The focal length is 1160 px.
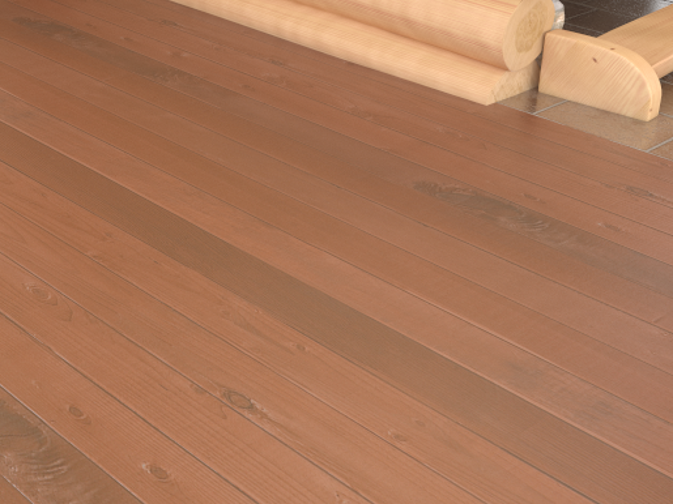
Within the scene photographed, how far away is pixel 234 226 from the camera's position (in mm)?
3820

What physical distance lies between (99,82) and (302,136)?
40.9 inches

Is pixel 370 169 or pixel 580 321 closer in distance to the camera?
pixel 580 321

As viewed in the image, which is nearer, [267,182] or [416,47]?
[267,182]

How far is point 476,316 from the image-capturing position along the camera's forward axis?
340 centimetres

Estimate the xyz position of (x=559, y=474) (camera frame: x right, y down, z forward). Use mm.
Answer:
(514, 513, 2792)

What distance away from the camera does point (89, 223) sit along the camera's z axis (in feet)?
12.4

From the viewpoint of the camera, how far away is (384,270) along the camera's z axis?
11.8 feet

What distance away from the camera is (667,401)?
10.1ft

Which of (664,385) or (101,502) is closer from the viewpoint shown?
(101,502)

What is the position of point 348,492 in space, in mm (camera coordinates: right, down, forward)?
(24, 542, 2680)

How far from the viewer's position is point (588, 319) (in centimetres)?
343

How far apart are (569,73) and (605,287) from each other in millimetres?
1658

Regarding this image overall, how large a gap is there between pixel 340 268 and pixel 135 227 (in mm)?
702

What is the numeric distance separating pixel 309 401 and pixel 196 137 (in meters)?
1.77

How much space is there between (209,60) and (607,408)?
9.47ft

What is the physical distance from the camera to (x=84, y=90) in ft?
16.0

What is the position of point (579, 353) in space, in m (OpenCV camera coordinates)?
(0.66, 0.27, 3.26)

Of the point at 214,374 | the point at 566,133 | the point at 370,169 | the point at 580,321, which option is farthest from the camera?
the point at 566,133

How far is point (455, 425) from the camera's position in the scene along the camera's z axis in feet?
9.63

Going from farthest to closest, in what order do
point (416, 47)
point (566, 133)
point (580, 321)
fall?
point (416, 47) → point (566, 133) → point (580, 321)

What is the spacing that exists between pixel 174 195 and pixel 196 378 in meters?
1.12

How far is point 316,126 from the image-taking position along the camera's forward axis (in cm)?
464
